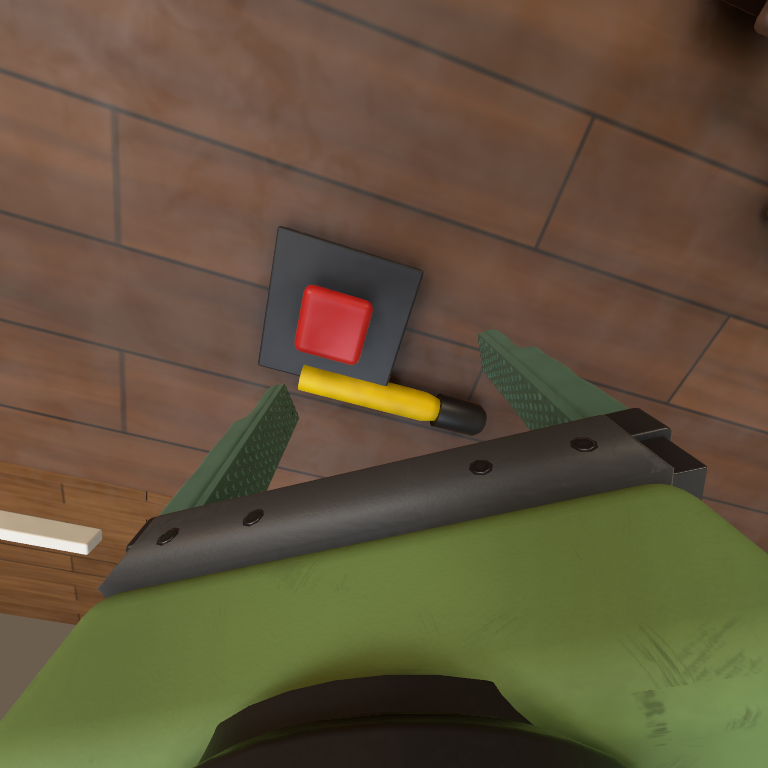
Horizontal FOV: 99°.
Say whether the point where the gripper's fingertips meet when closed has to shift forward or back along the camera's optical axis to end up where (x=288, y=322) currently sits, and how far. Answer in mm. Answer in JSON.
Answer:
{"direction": "forward", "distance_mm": 47}

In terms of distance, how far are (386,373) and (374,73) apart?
0.185 metres

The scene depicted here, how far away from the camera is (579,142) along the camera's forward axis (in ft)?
0.675

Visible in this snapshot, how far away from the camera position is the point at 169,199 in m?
0.217

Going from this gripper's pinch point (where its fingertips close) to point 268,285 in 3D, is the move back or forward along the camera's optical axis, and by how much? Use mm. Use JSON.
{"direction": "forward", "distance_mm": 54}

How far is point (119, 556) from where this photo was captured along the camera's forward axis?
150.8 cm

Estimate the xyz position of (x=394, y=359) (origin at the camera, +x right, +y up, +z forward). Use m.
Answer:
(0.008, 0.018, 0.244)

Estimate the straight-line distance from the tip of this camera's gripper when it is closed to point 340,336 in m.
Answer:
0.049

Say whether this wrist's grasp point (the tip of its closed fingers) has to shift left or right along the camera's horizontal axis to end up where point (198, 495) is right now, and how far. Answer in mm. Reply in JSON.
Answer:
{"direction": "left", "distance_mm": 59}

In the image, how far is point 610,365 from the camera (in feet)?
0.875

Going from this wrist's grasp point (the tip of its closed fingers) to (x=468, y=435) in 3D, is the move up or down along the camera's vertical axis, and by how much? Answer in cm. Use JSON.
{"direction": "down", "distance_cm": 4.6}

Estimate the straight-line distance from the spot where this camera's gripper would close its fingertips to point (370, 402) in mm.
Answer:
69

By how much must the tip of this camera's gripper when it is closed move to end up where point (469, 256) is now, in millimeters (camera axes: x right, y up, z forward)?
(61, 88, 47)

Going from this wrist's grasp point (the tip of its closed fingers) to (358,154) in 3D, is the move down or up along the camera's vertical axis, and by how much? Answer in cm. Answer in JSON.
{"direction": "up", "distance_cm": 14.3}

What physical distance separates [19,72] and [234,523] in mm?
304

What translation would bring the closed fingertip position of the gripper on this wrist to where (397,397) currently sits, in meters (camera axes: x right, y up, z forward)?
(0.011, -0.014, 0.066)

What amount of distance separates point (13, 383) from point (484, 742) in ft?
1.310

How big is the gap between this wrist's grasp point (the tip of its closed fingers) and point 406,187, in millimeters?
131

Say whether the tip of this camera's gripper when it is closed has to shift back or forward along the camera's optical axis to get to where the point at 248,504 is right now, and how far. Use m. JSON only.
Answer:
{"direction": "back", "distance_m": 0.110}

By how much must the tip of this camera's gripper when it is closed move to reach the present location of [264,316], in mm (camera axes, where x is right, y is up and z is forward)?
(-92, 48, 63)
